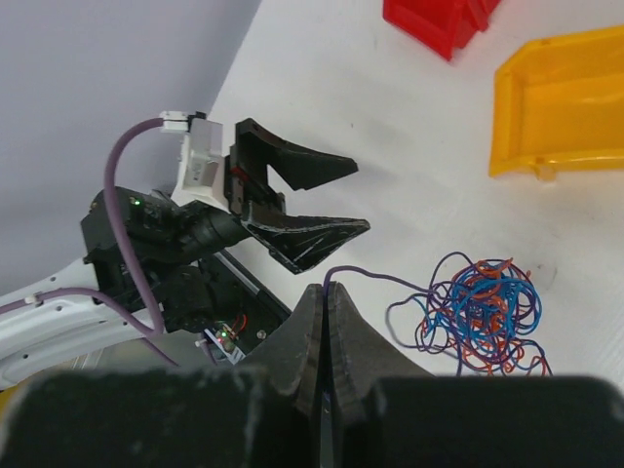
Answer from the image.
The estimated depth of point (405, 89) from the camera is 21 in.
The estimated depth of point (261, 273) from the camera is 26 in.
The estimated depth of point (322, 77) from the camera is 24 in.
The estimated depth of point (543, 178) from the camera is 17 in.
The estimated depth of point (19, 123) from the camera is 25 in.
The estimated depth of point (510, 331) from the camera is 17 in.
